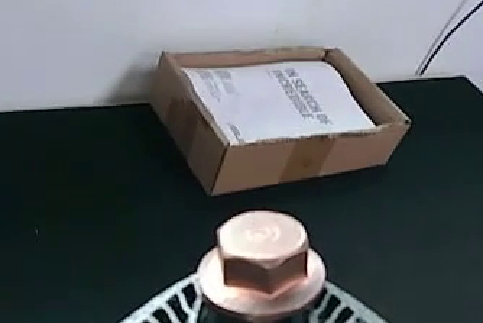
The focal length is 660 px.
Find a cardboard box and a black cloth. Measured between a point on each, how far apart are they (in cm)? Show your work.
Cardboard box: pixel (226, 165), depth ≈ 45.6 cm
Black cloth: pixel (58, 216), depth ≈ 41.5 cm
Offset in the image plane ≈ 10.5 cm
Depth offset = 45.6 - 41.5 = 4.1 cm
Straight-line distance = √(offset in the image plane² + depth offset²) = √(10.5² + 4.1²) = 11.3 cm
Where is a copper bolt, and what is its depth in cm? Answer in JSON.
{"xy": [261, 277], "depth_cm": 11.2}
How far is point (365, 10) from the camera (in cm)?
62.3
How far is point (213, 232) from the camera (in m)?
0.458
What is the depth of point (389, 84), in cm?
73.5
